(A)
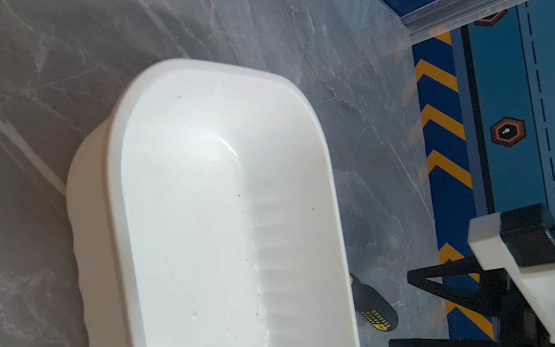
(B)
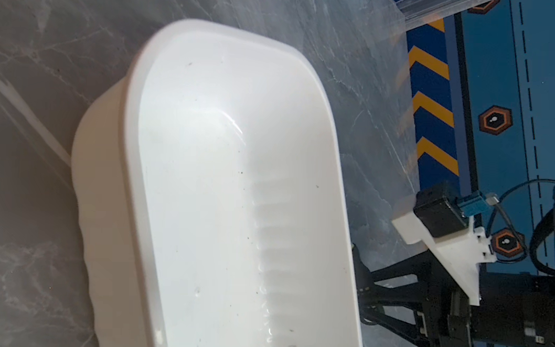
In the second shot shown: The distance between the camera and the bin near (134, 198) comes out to 110 mm.
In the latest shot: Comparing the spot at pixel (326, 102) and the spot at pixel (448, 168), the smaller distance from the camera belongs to the spot at pixel (326, 102).
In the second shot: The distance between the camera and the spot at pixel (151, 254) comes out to 113 mm.
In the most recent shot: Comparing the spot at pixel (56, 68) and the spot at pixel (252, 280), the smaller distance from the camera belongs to the spot at pixel (56, 68).
